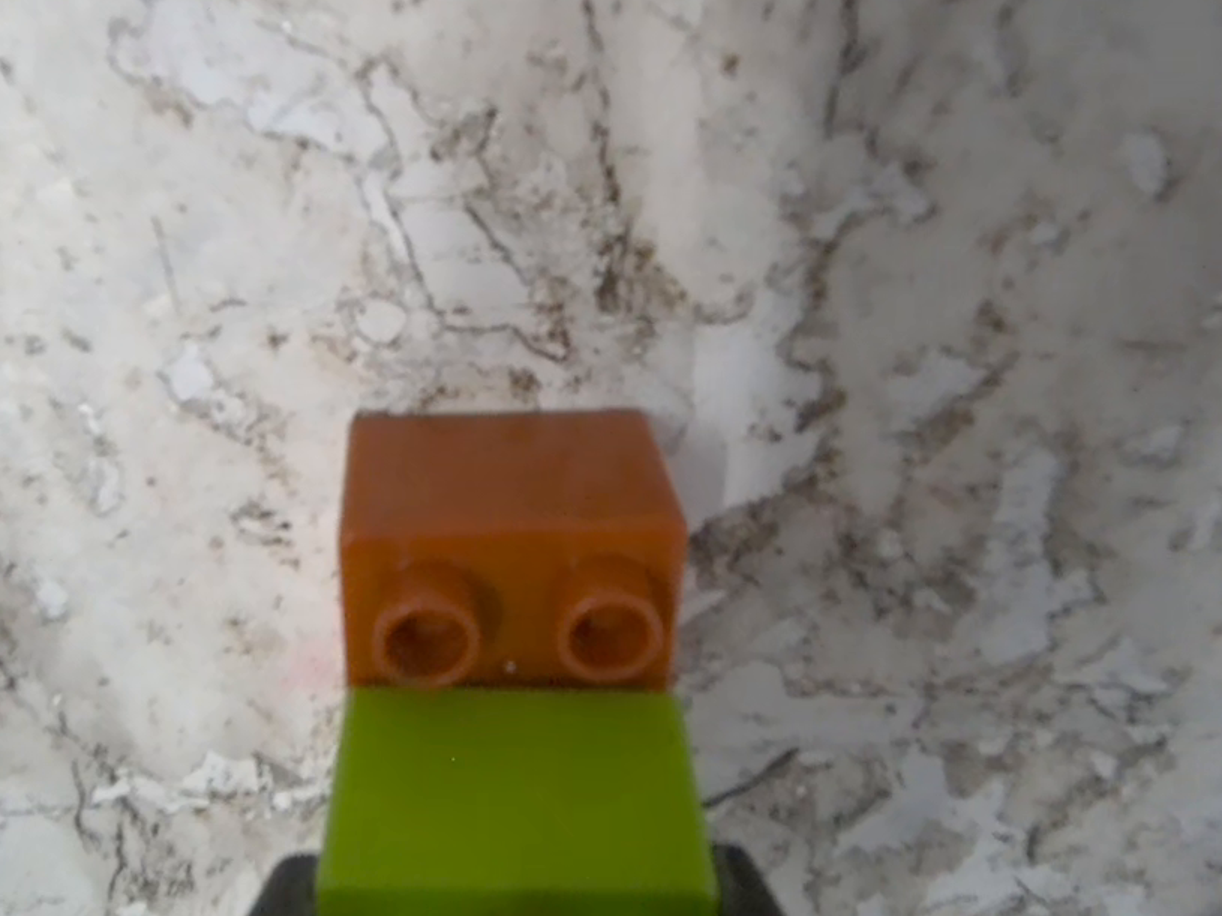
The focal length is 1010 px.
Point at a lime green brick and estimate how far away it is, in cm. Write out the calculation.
Pixel: (512, 864)
Opposite edges: (318, 868), (713, 877)
Apparent size = √((713 - 318)² + (877 - 868)²) = 395 px
Real size ≈ 2.9 cm
Depth = focal length × real size / apparent size = 1010 × 2.9 / 395 = 7.4 cm
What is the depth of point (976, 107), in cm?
9.6
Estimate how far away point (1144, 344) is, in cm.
10.8
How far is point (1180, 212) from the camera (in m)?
0.10
